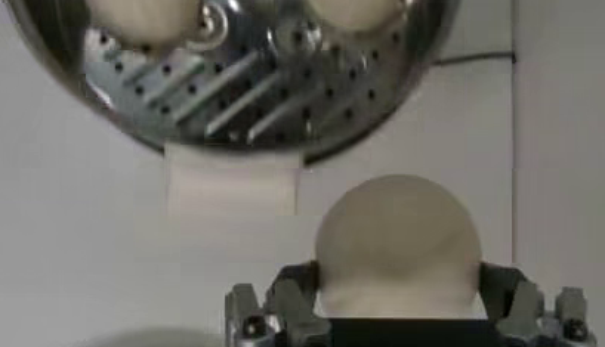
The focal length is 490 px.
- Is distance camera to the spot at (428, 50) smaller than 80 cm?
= Yes.
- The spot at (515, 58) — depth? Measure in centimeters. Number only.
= 55.2
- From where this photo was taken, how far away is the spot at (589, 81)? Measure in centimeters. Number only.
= 40.9
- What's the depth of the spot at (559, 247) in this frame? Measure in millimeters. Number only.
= 443
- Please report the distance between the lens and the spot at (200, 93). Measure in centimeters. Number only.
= 37.6
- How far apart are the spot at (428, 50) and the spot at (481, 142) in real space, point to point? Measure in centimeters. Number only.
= 24.3
